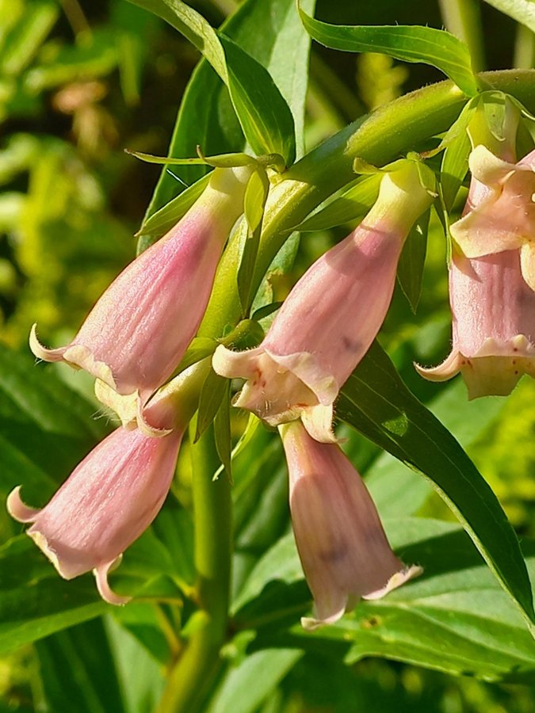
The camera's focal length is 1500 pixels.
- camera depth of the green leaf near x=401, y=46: 19.5 cm.
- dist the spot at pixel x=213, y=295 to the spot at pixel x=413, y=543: 7.7 cm.
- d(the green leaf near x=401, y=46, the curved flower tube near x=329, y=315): 3.6 cm.
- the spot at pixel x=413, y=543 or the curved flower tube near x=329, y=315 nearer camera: The curved flower tube near x=329, y=315.
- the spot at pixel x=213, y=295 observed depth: 20.9 cm.
